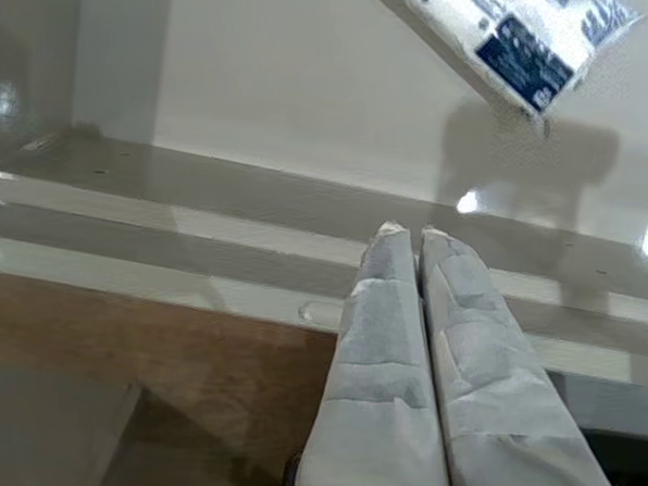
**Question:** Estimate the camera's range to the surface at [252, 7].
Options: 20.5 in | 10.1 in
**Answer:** 20.5 in

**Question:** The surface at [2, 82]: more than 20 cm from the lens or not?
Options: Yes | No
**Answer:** Yes

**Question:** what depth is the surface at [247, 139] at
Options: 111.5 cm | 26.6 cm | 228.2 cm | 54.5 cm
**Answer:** 54.5 cm

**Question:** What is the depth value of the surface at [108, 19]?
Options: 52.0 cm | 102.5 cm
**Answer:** 52.0 cm

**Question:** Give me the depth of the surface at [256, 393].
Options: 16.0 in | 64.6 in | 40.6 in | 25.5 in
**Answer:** 40.6 in

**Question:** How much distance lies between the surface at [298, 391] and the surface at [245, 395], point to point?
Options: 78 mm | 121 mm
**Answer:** 78 mm

